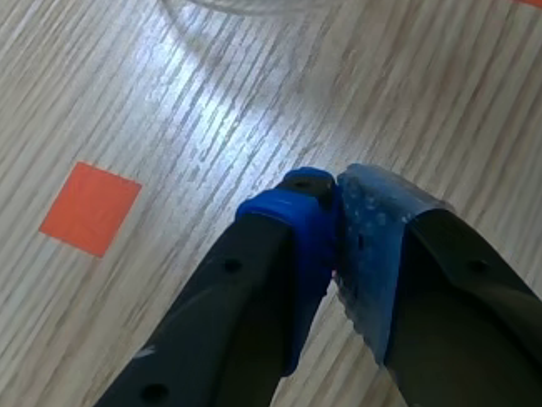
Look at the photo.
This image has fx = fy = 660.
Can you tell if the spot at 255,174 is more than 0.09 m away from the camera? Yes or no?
Yes

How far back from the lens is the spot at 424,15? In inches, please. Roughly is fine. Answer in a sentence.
From where the picture was taken, the spot at 424,15 is about 6 in away.

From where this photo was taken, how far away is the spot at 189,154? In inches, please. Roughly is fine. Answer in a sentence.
The spot at 189,154 appears at a camera distance of 6 in.

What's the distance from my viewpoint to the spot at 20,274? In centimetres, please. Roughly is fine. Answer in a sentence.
The camera is separated from the spot at 20,274 by 16 cm.

